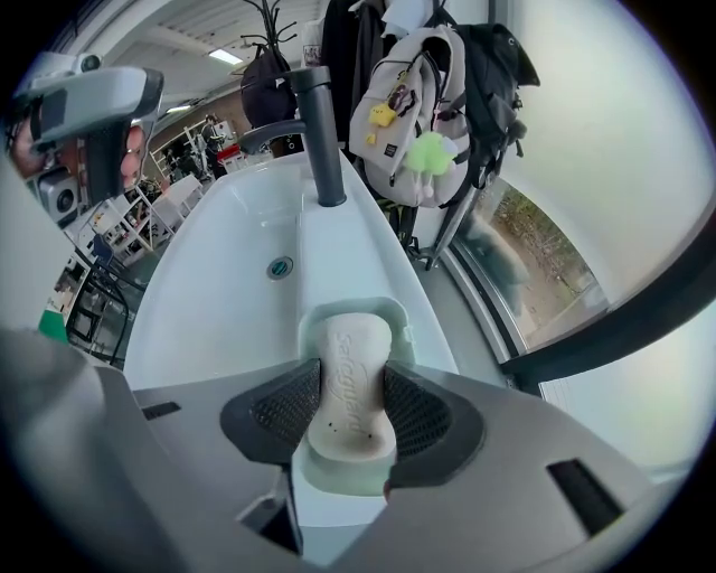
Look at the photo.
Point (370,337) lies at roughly 4 inches from the camera.
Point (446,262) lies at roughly 44 inches from the camera.
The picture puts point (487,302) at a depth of 34 inches.
